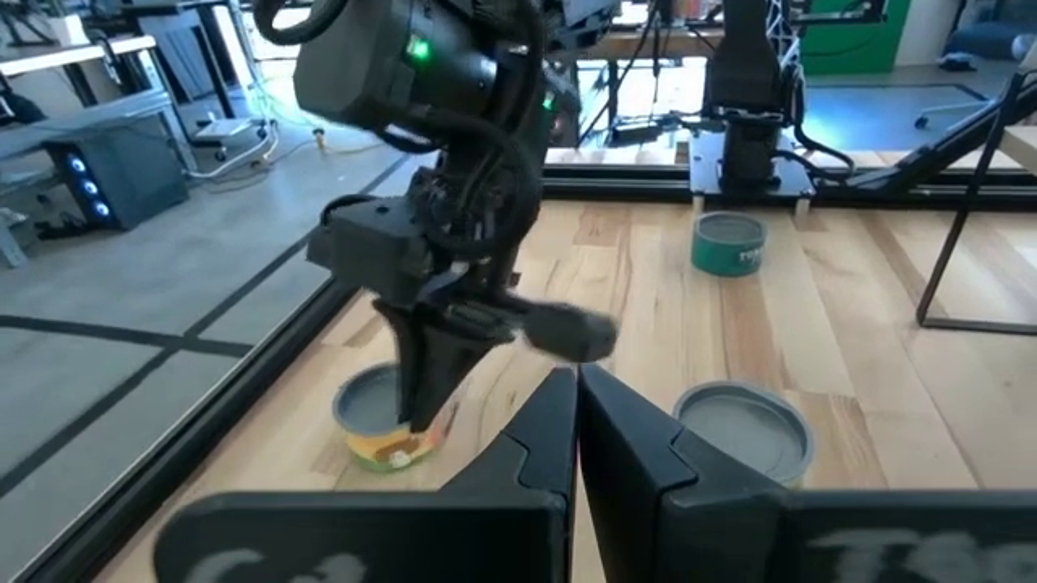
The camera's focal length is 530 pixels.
Operator: is the low teal can over 8 centimetres wide
Write 1 for yes and 0 for no.
Robot: 0
Operator: How far is the low teal can from where the picture was taken? No need to be exact. Don't use digits.
Robot: forty-seven centimetres
